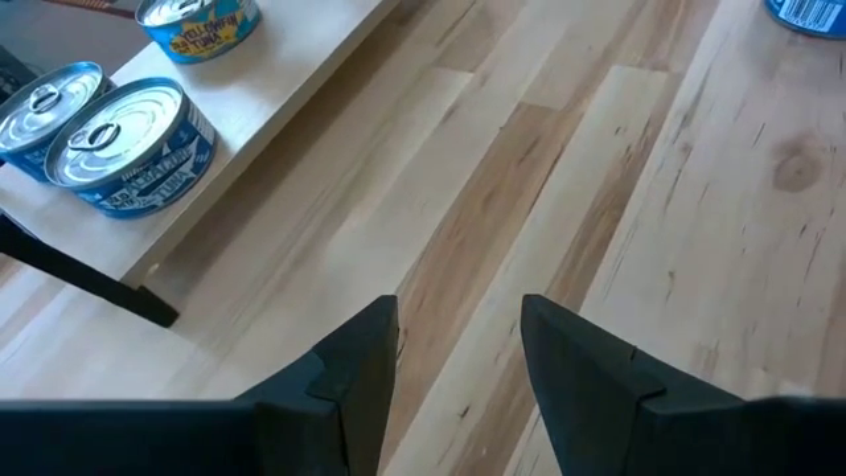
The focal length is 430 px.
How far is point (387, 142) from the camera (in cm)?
29.1
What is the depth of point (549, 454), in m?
0.17
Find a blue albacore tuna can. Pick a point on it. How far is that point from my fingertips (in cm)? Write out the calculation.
Where the fingertips would meet: pixel (465, 317), depth ≈ 11.0 cm
Blue albacore tuna can: pixel (130, 154), depth ≈ 22.2 cm
Forward = object depth - fingertip depth = 22.2 - 11.0 = 11.2 cm
Right of the fingertips ≈ -16.5 cm
Down from the fingertips ≈ -6.5 cm
Distance = √(forward² + right² + down²) = √(11.2² + (-16.5)² + (-6.5)²) = 21.0 cm
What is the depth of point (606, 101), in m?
0.26
